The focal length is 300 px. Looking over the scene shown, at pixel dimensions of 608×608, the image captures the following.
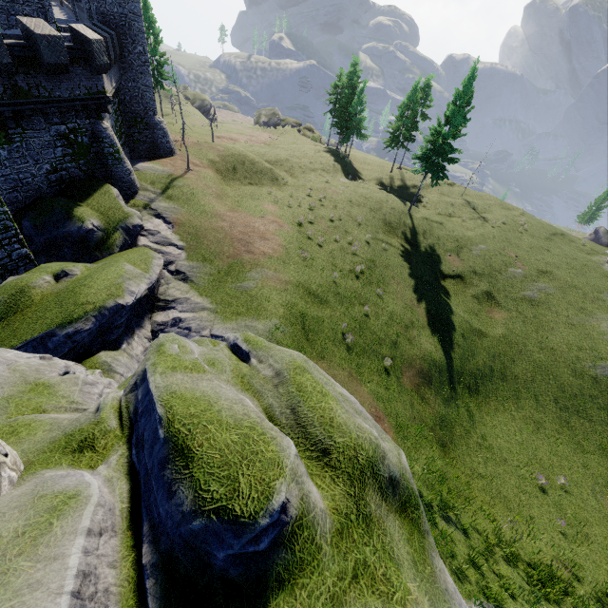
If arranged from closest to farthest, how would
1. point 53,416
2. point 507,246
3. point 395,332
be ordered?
point 53,416 < point 395,332 < point 507,246

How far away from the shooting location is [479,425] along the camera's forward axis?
21.7 metres

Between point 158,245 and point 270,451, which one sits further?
point 158,245

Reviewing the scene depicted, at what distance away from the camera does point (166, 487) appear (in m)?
2.94

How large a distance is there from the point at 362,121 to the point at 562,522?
169ft

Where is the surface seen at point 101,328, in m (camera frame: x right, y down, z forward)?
(-9.32, 1.11, 13.98)

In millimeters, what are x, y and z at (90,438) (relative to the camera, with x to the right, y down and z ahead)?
(-3478, 2192, 4957)

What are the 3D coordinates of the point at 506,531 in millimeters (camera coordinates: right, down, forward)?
(10915, 12244, 16359)

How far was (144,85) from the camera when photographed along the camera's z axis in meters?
28.5

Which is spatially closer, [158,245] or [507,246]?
[158,245]

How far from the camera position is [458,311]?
93.7ft

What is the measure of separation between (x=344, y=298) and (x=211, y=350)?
15.9 metres

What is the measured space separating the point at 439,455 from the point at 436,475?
233 cm

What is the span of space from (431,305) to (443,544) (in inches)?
747

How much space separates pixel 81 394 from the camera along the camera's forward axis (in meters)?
7.65

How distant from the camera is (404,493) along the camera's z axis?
3.87 metres

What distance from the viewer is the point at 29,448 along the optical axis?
16.1 feet

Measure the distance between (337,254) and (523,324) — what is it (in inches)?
745

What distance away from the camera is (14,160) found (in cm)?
1853

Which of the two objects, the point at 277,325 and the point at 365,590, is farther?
the point at 277,325

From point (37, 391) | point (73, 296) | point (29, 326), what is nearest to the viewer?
point (37, 391)

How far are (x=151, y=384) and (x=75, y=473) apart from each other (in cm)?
133

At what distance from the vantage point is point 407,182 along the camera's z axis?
1983 inches
